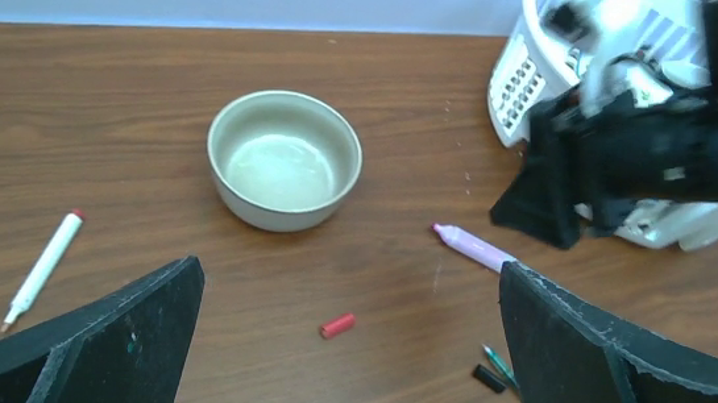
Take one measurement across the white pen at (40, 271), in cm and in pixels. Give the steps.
Actual span ≈ 11.3 cm
Opposite edges: (4, 330), (80, 210)
Span in pixels = √((80 - 4)² + (330 - 210)²) = 142 px
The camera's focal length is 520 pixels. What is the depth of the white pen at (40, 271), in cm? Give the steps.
Depth = focal length · actual span / span in pixels = 520 · 11.3 / 142 = 41.4 cm
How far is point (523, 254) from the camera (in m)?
0.565
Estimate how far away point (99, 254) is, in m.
0.443
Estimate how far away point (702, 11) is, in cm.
24.0
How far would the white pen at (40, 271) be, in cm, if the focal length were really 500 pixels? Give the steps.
Depth = focal length · actual span / span in pixels = 500 · 11.3 / 142 = 39.8 cm
